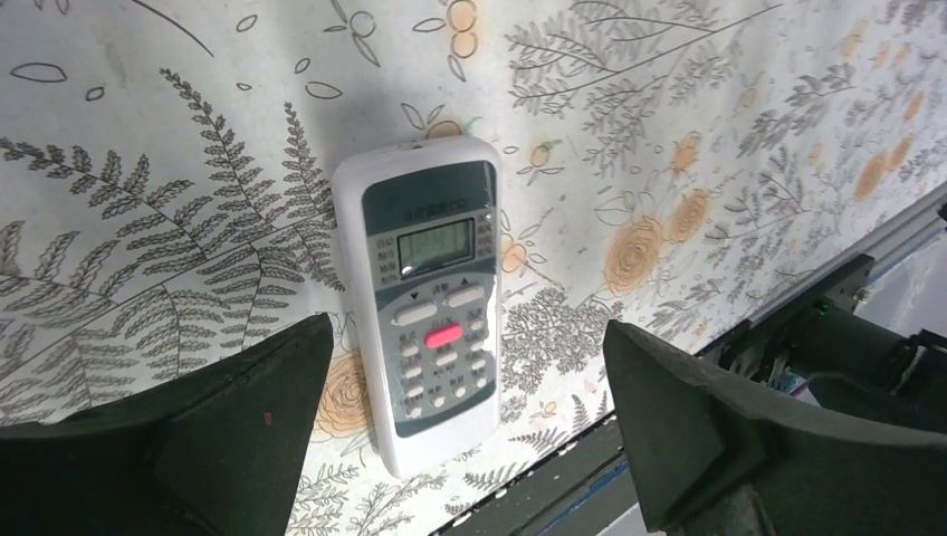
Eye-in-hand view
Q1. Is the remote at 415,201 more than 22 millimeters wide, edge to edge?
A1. Yes

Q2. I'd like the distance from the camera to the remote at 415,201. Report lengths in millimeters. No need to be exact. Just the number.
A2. 143

